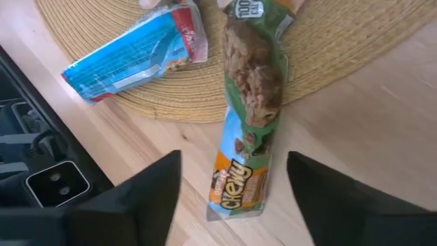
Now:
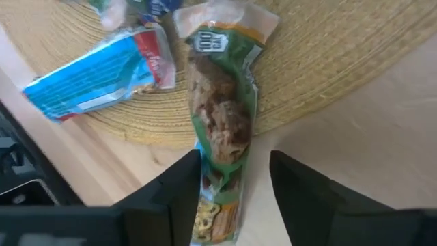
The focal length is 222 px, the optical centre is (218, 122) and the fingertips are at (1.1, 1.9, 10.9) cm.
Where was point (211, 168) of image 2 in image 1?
[244, 131]
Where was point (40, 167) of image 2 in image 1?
[72, 150]
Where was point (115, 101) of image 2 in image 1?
[148, 78]
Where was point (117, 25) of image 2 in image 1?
[154, 4]
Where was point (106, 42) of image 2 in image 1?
[144, 20]
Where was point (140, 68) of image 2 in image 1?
[175, 44]
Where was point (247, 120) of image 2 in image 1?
[279, 85]
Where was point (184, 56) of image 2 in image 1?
[216, 32]
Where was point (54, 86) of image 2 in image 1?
[93, 65]
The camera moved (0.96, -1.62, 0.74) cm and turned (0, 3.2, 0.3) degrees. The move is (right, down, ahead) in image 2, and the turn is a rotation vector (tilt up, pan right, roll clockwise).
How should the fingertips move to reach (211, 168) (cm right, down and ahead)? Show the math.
In image 1: (244, 131)
Lens distortion: small
Corrected for the turn = (244, 131) rotated by (0, -3.2, -0.3) degrees = (232, 131)
Parallax in y = 131 - 168 = -37 px
Pixels from centre = 131 - 122 = 9 px
Depth = (focal length · move down - pixels from centre · move ahead) / parallax = (222 · (-1.62) - 9 · 0.74) / (-37) = (-359.64 - 6.66) / (-37) = -366.3 / (-37) = 9.9 cm
Right of the camera = (x - centre x) · depth / focal length = (211 - 218) · 9.9 / 222 = -0.3 cm
Down from the camera = (y - centre y) · depth / focal length = (168 - 122) · 9.9 / 222 = 2.1 cm
Offset = (right, down, depth) - fingertips = (-0.3, 2.1, 9.9) - (1.1, 1.9, 10.9) = (-1.4, 0.2, -1.0) cm
Would the fingertips close on that exact spot? yes
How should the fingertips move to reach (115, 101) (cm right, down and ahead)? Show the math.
In image 1: (148, 78)
Lens distortion: small
Corrected for the turn = (148, 78) rotated by (0, -3.2, -0.3) degrees = (134, 78)
Parallax in y = 78 - 101 = -23 px
Pixels from centre = 78 - 122 = -44 px
Depth = (focal length · move down - pixels from centre · move ahead) / parallax = (222 · (-1.62) - (-44) · 0.74) / (-23) = (-359.64 - (-32.56)) / (-23) = -327.08 / (-23) = 14.2 cm
Right of the camera = (x - centre x) · depth / focal length = (115 - 218) · 14.2 / 222 = -6.6 cm
Down from the camera = (y - centre y) · depth / focal length = (101 - 122) · 14.2 / 222 = -1.3 cm
Offset = (right, down, depth) - fingertips = (-6.6, -1.3, 14.2) - (1.1, 1.9, 10.9) = (-7.7, -3.2, 3.3) cm
Would the fingertips close on that exact spot? no
